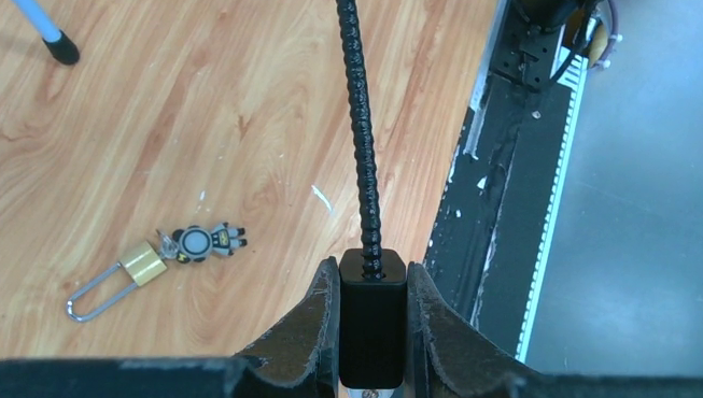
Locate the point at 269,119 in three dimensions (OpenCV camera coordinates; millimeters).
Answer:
(-76, -74, 446)

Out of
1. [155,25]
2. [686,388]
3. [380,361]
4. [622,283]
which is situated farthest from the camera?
[622,283]

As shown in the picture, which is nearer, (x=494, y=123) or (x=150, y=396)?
(x=150, y=396)

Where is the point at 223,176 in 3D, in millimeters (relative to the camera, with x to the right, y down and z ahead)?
(-114, -19, 426)

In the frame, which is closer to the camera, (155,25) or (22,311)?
(22,311)

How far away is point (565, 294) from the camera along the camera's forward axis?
470mm

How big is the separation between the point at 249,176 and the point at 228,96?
7.9 cm

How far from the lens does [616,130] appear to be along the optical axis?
1.734 feet

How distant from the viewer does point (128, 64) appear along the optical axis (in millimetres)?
430

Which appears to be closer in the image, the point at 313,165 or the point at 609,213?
the point at 313,165

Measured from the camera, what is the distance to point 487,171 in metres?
0.482

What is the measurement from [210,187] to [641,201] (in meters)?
0.469

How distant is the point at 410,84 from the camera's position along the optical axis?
48.5cm

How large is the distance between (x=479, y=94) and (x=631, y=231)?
0.233 metres

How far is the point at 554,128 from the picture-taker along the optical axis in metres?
0.508

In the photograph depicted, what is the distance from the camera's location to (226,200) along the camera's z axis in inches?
16.62

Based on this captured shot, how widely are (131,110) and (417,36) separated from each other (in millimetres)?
290

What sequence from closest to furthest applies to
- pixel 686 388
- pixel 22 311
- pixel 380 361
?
pixel 686 388
pixel 380 361
pixel 22 311

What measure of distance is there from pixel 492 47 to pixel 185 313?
0.417 metres

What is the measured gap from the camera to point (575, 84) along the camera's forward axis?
0.529m

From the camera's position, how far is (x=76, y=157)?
40.4 cm

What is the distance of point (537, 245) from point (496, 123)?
13.8 cm

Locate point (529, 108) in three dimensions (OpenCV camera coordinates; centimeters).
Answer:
(19.7, -10.1, 50.6)
